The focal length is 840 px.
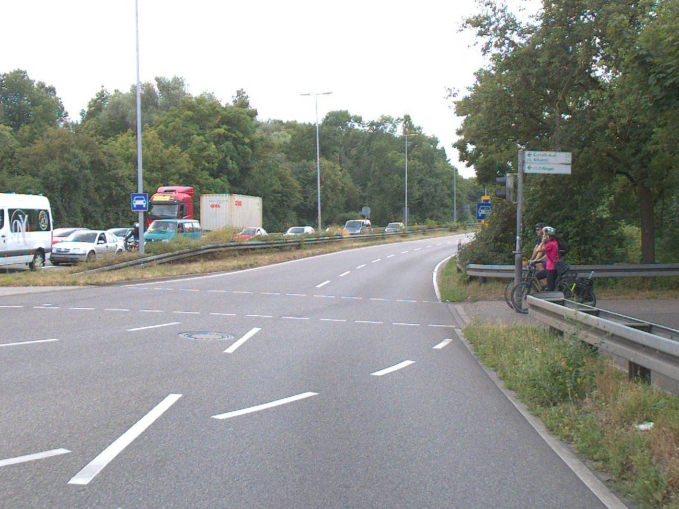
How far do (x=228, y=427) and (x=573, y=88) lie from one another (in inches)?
681

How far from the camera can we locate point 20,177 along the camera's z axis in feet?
183

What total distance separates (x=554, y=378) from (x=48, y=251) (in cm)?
2611

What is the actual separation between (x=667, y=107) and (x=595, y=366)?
6.65 metres

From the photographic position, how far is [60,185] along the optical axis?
184ft

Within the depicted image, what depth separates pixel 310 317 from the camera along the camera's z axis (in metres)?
16.3

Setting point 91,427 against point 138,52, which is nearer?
point 91,427

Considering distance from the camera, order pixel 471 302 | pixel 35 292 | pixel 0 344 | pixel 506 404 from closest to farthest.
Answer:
pixel 506 404
pixel 0 344
pixel 35 292
pixel 471 302

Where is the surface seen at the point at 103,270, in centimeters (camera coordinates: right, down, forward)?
(-732, 49, 2599)

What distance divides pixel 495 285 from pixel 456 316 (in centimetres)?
562

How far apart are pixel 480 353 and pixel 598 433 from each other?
5633mm

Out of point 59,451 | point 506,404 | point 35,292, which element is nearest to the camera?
point 59,451

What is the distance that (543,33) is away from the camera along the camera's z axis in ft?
72.5

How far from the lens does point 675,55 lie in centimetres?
1407

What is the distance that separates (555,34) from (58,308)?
1377 centimetres

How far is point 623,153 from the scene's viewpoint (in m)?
24.2

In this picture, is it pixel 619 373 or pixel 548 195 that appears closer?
pixel 619 373

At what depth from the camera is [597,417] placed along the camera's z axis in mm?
6573

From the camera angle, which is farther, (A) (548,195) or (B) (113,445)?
(A) (548,195)

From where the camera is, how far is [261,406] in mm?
7701

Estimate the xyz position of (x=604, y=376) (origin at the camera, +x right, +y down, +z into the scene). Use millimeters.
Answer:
(2730, 1195, 8806)

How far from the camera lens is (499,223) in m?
27.3

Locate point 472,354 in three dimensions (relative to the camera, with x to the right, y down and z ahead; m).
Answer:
(1.86, 1.33, 11.92)
